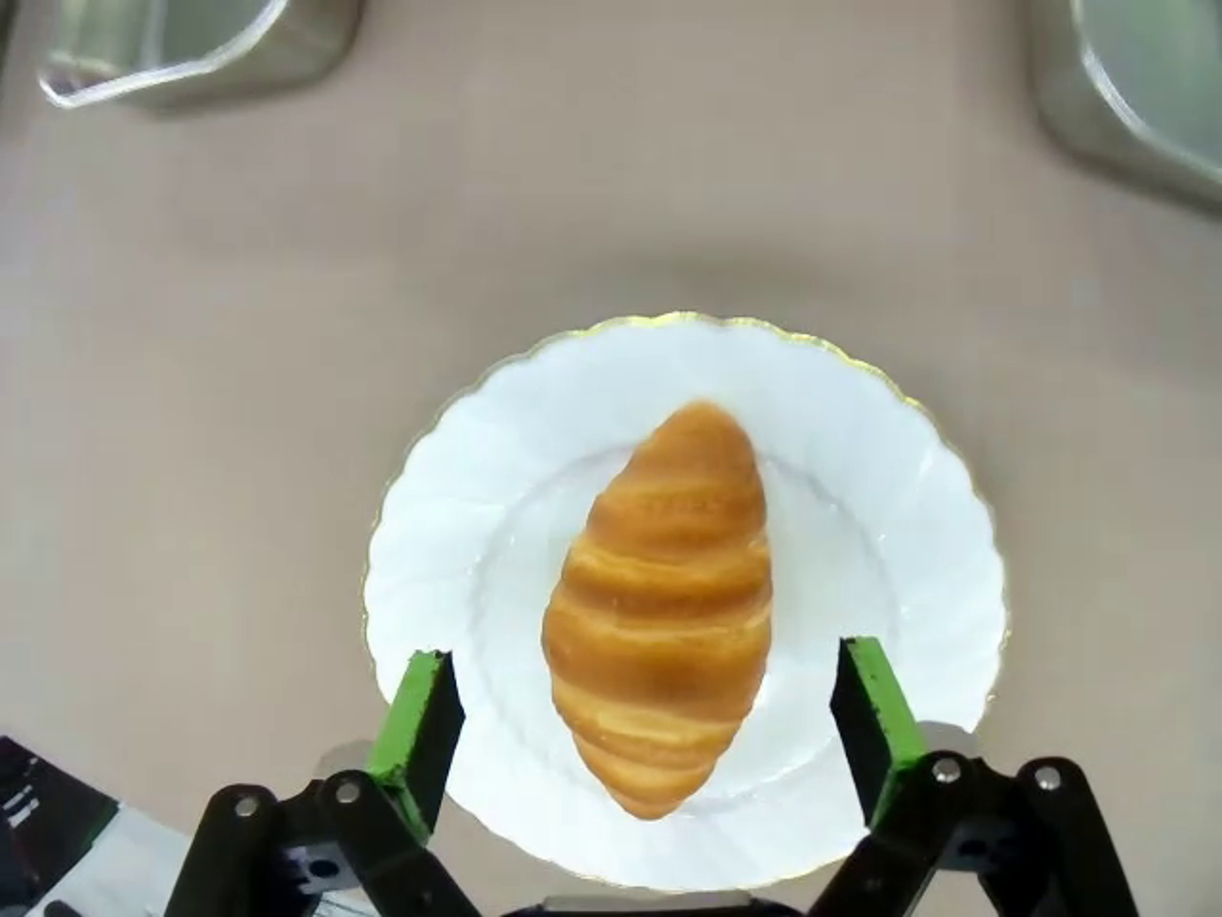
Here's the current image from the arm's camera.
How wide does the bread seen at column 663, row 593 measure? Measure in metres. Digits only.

0.065

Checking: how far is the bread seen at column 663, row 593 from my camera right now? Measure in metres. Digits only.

0.186

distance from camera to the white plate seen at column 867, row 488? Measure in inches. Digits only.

7.9

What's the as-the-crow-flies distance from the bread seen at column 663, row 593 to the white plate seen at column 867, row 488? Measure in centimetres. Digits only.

7.1

